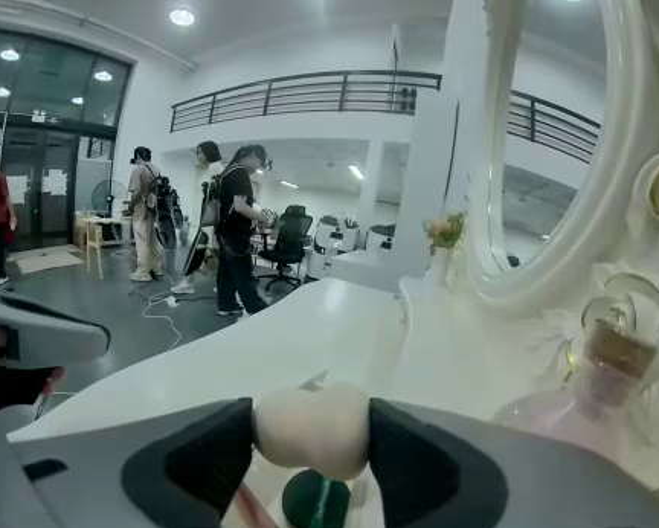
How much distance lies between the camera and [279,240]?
3033mm

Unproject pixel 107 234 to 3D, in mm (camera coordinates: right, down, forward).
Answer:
(-4167, -688, 3267)

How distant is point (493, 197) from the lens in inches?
17.75

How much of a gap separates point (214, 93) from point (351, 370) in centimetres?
591.6

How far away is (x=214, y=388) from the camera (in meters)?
0.23

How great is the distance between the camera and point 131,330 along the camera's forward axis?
135.6cm

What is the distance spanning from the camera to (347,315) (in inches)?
21.36

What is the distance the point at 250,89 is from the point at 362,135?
98.98 inches

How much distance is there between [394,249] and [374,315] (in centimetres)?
86.8

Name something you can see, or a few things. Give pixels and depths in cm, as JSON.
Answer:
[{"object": "beige egg-shaped makeup sponge", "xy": [313, 428], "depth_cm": 7.7}]

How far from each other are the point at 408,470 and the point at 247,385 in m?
0.24

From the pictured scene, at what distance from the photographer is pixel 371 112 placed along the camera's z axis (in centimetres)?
329.0

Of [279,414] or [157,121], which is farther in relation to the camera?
[157,121]

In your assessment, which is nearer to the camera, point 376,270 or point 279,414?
point 279,414

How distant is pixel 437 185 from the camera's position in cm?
125.6

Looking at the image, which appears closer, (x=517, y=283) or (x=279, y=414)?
(x=279, y=414)

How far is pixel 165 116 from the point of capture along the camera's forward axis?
4339mm

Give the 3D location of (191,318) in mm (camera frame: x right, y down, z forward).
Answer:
(-1212, 459, 1774)
